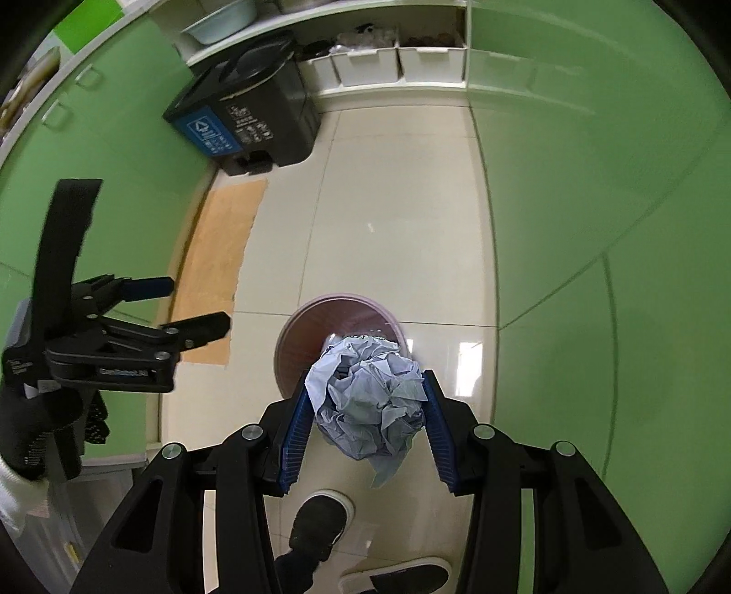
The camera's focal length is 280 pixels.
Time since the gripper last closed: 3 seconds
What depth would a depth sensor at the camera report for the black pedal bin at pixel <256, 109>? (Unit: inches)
roughly 22 inches
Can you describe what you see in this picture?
A gripper holds a crumpled ball of paper above a round bin on a tiled floor, with green panels on both sides and a black bin near white shelves.
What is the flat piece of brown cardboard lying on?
The tiled floor
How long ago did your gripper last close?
My gripper last closed 3 seconds ago.
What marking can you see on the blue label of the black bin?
The blue label has a white triangular symbol with writing on it.
